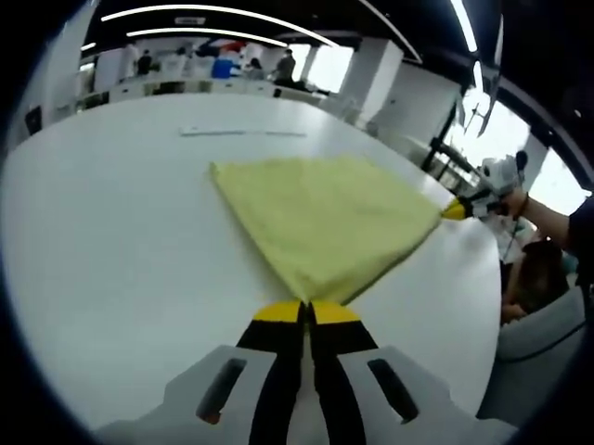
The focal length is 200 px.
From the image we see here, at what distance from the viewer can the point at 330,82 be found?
4301 millimetres

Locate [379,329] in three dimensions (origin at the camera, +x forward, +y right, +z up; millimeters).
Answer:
(132, 59, -88)

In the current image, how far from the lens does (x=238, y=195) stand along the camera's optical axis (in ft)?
0.682

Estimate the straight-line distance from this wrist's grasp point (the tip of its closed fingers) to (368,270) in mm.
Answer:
77

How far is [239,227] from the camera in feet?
0.587

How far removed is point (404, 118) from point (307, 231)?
4770 mm

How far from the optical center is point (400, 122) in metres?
3.773

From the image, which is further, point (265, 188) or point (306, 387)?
point (265, 188)

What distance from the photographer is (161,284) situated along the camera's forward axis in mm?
113

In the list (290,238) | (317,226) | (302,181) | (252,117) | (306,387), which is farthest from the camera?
(252,117)

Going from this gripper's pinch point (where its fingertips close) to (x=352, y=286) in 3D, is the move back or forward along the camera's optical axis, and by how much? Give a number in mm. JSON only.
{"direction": "forward", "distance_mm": 29}

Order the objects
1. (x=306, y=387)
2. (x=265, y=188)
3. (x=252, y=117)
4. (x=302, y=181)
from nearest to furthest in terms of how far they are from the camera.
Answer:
1. (x=306, y=387)
2. (x=265, y=188)
3. (x=302, y=181)
4. (x=252, y=117)

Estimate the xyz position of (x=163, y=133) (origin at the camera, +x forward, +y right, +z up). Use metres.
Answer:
(0.296, -0.283, 0.172)

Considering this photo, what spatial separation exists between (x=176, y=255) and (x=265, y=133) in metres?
0.359

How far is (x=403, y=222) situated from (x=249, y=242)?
8.20 inches

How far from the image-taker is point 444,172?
1546 mm

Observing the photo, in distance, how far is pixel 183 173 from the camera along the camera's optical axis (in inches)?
8.68

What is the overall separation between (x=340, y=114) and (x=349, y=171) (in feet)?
8.152

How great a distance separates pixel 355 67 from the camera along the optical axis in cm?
335.6

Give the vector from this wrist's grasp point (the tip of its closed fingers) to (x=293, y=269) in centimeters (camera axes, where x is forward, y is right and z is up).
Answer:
(2.5, -0.6, 1.2)

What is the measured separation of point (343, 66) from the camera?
386.6 cm

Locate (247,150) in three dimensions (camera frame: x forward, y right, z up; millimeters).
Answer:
(317, -99, 119)

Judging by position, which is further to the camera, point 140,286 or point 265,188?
point 265,188

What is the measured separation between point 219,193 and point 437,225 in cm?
36.7

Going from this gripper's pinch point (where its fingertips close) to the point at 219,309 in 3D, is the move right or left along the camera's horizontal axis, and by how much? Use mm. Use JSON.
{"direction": "left", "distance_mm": 56}

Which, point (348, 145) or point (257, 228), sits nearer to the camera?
point (257, 228)

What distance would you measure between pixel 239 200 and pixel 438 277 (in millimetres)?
256
